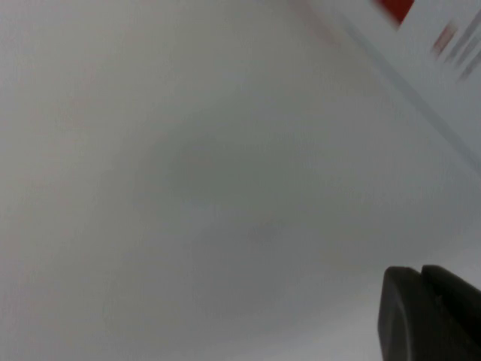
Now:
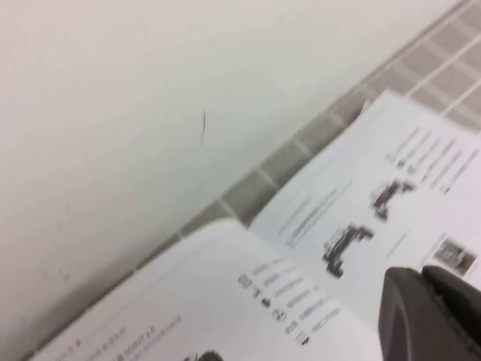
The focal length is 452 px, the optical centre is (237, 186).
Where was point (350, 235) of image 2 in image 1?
out of view
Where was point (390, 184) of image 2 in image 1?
out of view
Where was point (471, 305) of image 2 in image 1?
on the gripper
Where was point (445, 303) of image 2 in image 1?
on the gripper
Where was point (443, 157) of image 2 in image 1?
out of view
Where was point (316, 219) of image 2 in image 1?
out of view
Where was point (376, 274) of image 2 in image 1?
out of view
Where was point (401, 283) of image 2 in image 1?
on the gripper
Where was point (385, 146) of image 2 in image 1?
out of view
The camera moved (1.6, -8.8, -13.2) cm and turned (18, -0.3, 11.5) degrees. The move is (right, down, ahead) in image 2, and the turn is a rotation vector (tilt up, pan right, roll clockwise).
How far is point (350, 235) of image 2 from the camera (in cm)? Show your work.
Same point in image 1: out of view, so can't triangulate
Depth by eye: about 35.3 cm
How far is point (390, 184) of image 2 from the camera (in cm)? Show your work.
Same point in image 1: out of view, so can't triangulate
Depth by eye: about 37.9 cm
